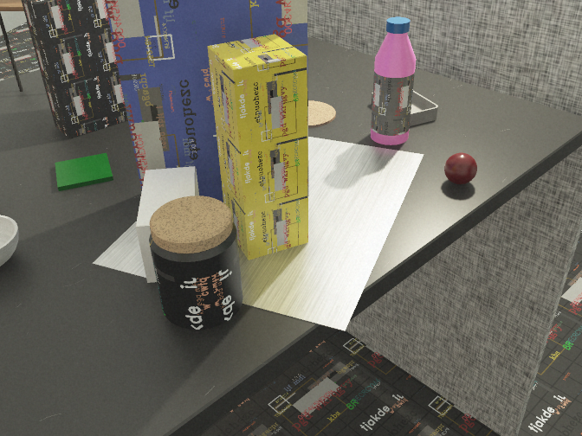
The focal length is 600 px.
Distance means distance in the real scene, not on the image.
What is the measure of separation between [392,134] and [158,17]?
0.384 metres

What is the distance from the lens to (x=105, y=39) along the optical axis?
87.2 cm

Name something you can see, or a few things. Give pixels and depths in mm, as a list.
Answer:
- jar (196, 261): 513 mm
- ball (461, 168): 745 mm
- tile (83, 171): 809 mm

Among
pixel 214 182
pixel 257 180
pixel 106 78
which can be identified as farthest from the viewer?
pixel 106 78

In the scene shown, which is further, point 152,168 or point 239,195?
point 152,168

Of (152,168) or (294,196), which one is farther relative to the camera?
(152,168)

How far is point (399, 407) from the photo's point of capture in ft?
4.808

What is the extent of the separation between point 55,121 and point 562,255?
0.891 metres

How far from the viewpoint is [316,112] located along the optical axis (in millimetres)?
949

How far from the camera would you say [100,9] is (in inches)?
33.43

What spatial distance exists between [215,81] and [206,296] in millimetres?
211

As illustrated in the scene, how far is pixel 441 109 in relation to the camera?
3.139 feet

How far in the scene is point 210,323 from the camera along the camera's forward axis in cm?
55.6

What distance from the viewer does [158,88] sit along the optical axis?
0.643 meters

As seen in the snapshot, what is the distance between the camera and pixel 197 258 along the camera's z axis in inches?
20.22

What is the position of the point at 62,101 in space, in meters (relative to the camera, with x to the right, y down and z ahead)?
(-0.335, -0.171, 0.872)

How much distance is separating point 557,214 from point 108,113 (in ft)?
2.534

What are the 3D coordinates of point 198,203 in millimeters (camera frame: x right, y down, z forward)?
(-85, -13, 551)
